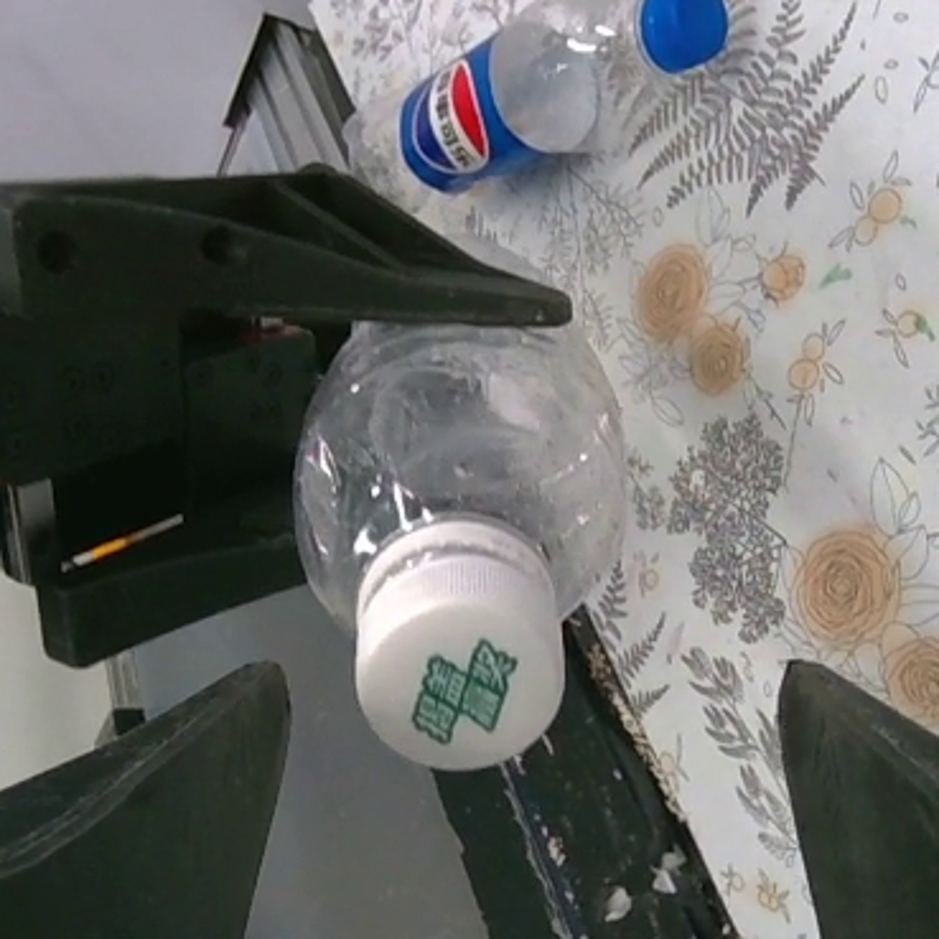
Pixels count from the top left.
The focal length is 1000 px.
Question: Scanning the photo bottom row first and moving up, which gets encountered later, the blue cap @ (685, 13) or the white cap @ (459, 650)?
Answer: the blue cap

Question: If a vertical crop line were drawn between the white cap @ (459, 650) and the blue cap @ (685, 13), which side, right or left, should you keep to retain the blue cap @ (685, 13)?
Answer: right

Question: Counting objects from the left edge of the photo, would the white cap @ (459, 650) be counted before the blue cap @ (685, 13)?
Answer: yes

